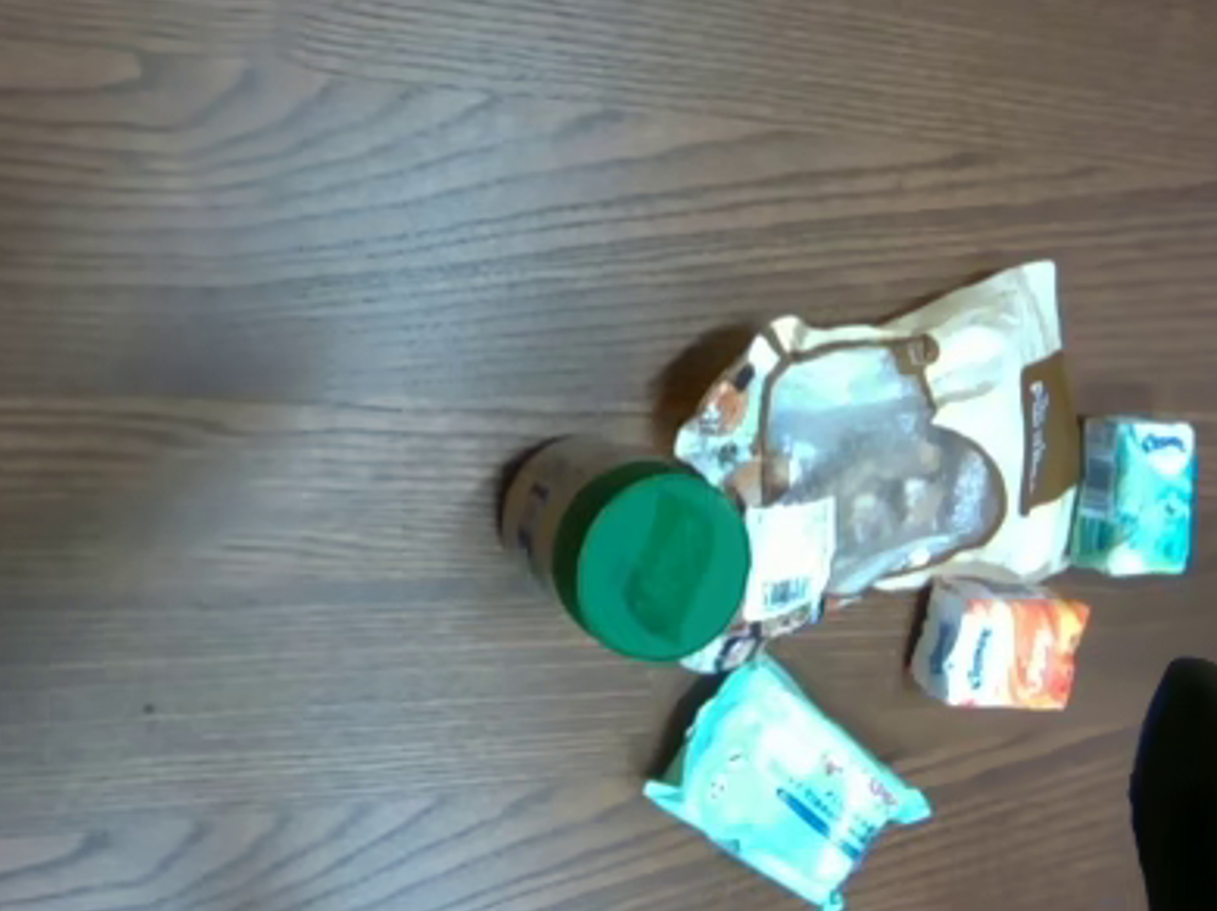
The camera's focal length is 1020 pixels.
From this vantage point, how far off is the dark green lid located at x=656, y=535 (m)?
Around 0.340 metres
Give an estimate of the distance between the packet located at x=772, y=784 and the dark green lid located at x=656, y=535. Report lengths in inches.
Around 6.8 inches
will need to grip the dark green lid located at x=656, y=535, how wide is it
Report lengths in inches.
Around 2.7 inches
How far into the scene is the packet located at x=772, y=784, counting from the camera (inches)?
Around 17.2 inches
